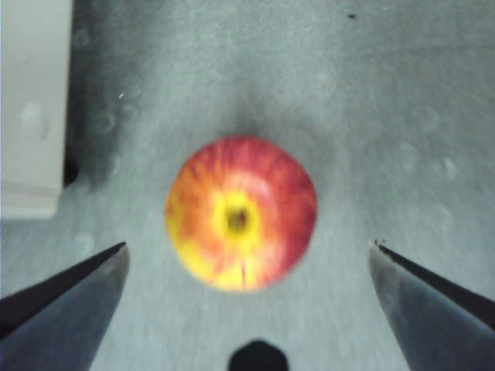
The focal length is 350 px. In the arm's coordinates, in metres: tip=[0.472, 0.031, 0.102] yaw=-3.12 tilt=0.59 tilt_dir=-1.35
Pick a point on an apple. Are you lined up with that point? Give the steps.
Apple: at (241, 212)
Spot straight below the gripper: (260, 252)
Error right in the picture ≈ -0.008 m
Error up in the picture ≈ 0.017 m
Picture right, in the arm's axes = (cos(yaw), sin(yaw)) = (cos(-3.12), sin(-3.12)) = (-1.000, -0.022)
Picture up, in the arm's axes = (-sin(yaw), cos(yaw)) = (0.022, -1.000)
Move = error right × picture right + error up × picture up = -0.008 × (-1.000, -0.022) + 0.017 × (0.022, -1.000) = (0.008, -0.017) m
Target = tip + move = (0.472, 0.031) + (0.008, -0.017) = (0.480, 0.014) m
Distance to move = √(0.008² + (-0.017)²) = 0.019 m
Lined up (within 0.02 m)? 0.019 < 0.02, so yes
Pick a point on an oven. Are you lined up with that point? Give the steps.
Oven: at (31, 108)
Spot straight below the gripper: (260, 252)
Error right in the picture ≈ -0.115 m
Error up in the picture ≈ 0.069 m
Picture right, in the arm's axes = (cos(yaw), sin(yaw)) = (cos(-3.12), sin(-3.12)) = (-1.000, -0.022)
Picture up, in the arm's axes = (-sin(yaw), cos(yaw)) = (0.022, -1.000)
Move = error right × picture right + error up × picture up = -0.115 × (-1.000, -0.022) + 0.069 × (0.022, -1.000) = (0.117, -0.066) m
Target = tip + move = (0.472, 0.031) + (0.117, -0.066) = (0.589, -0.035) m
Distance to move = √(0.117² + (-0.066)²) = 0.134 m
Lined up (within 0.02 m)? 0.134 ≥ 0.02, so no
